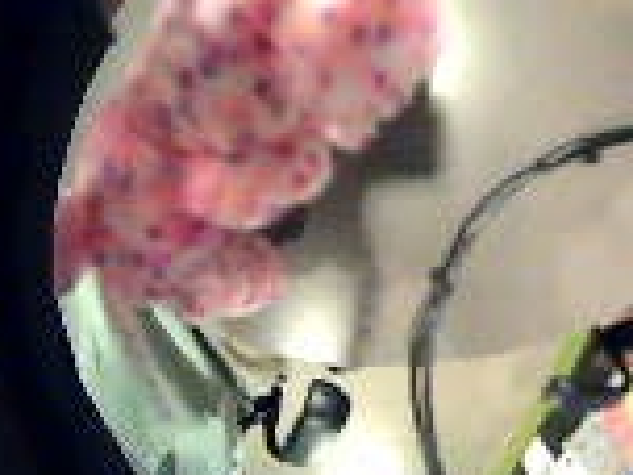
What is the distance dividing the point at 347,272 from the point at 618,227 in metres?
0.165

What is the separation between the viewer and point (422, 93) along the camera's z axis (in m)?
0.145

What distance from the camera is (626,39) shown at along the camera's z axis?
0.105m

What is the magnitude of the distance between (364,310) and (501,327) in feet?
0.275

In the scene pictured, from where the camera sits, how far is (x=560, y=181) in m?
0.145

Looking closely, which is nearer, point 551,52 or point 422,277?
point 551,52

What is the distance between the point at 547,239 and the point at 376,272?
0.321ft

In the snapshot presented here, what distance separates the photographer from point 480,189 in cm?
15.6

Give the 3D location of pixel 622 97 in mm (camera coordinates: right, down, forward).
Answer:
(157, -77, 118)

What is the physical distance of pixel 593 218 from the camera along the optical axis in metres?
0.148

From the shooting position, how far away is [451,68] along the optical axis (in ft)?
0.451

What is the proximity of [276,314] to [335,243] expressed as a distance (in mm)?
59

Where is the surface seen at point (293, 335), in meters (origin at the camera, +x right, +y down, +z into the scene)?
(-0.018, 0.055, 0.208)

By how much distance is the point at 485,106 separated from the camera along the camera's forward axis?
140 millimetres

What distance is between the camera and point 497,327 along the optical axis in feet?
0.610

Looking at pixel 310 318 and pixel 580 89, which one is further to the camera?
pixel 310 318

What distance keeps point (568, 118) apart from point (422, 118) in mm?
79

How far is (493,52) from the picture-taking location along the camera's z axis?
12.9cm

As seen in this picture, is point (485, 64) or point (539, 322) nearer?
point (485, 64)

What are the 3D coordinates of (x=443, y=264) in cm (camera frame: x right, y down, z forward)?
(6.5, 1.5, 17.3)

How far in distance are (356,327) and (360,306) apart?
14mm
